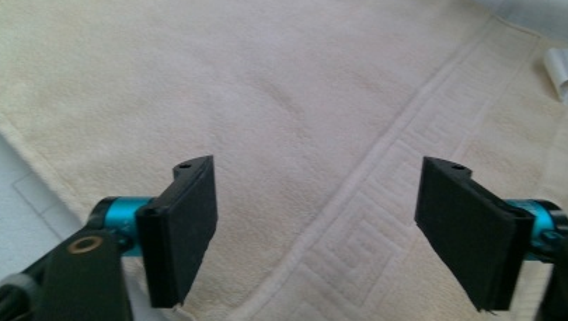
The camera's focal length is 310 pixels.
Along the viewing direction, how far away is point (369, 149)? roughly 18 cm
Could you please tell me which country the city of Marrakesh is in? Marrakesh is in Morocco.
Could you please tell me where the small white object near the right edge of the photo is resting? On the cream fabric
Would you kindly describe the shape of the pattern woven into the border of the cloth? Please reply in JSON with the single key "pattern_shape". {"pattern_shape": "angular Greek key"}
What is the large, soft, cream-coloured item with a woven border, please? A towel
